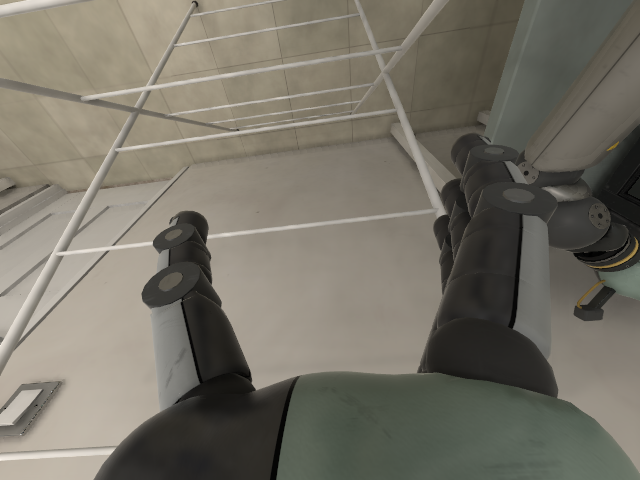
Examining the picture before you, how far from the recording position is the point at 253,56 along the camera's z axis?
1.058m

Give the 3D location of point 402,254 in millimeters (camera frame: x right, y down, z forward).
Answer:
(217, 38, 627)

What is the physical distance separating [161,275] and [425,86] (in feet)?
4.642

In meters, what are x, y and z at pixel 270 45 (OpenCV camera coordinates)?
(-0.215, -0.845, 1.035)

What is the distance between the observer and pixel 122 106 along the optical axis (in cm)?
53.2

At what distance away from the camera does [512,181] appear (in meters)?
0.074

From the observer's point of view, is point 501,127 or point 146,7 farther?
point 146,7

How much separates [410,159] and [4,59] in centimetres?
183.7

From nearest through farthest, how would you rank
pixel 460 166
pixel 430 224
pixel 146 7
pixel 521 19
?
pixel 460 166 → pixel 521 19 → pixel 430 224 → pixel 146 7

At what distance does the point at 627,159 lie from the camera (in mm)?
435

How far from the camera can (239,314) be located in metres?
0.549

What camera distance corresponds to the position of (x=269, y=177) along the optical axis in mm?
1097

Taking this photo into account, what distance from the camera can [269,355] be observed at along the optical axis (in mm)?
468

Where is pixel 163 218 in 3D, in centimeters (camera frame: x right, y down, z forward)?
(-61.2, -8.4, 93.2)

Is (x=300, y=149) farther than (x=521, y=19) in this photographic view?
Yes

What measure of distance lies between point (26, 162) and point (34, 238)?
1.885ft

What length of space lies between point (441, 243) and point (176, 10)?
1.398 m

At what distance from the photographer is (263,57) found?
3.481ft

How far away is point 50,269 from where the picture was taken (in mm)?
366

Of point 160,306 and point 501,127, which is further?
point 501,127

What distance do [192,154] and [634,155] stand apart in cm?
159.7

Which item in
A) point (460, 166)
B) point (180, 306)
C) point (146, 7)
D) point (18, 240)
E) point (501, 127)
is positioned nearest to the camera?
point (180, 306)

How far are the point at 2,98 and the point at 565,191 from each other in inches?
82.79
